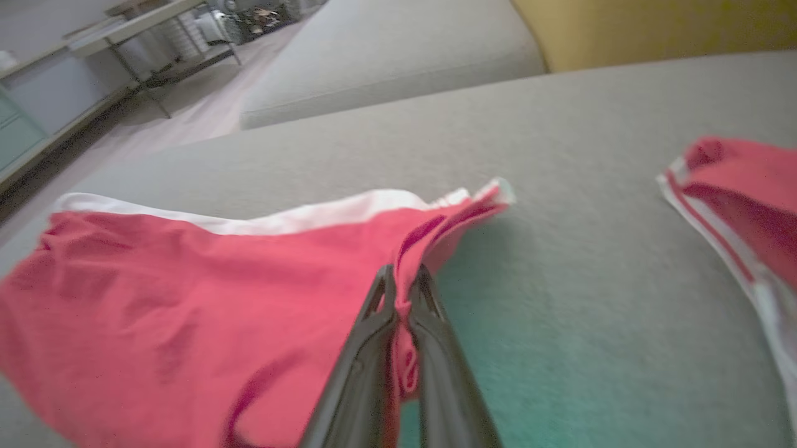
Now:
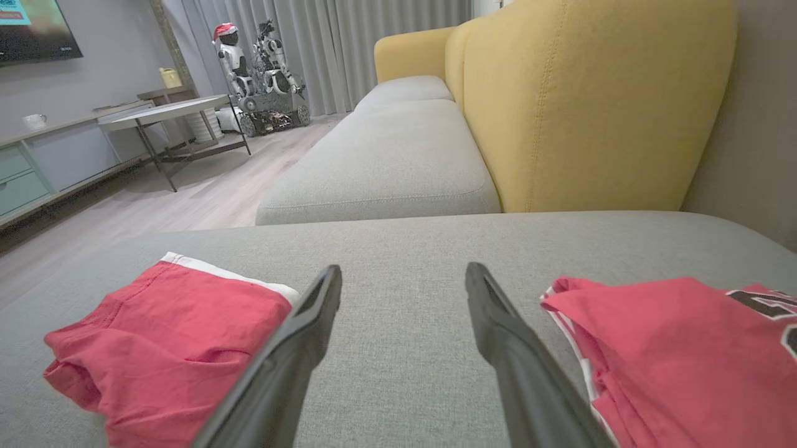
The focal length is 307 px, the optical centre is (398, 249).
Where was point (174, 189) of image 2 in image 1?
[168, 116]
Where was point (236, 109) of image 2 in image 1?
[217, 13]
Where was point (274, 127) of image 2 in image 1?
[262, 28]
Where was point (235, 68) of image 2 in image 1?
out of view
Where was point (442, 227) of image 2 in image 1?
[474, 97]
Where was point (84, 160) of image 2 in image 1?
[70, 96]
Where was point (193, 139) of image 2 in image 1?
[178, 57]
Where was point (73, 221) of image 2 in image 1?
[77, 164]
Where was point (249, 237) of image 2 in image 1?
[221, 145]
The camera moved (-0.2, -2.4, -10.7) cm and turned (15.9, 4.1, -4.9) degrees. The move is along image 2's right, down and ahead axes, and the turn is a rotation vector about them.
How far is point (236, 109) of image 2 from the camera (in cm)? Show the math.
Match in image 1: (217, 13)
Lens distortion: too large to triangulate
Depth ≈ 317.8 cm
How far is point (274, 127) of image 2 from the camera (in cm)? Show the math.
Match in image 1: (262, 28)
Lens distortion: small
With the camera's turn undone = (262, 28) rotated by (-15.9, -4.1, 4.9) degrees = (271, 124)
Shift in x = 271 - 274 = -3 px, too small to triangulate
Depth ≈ 313.9 cm
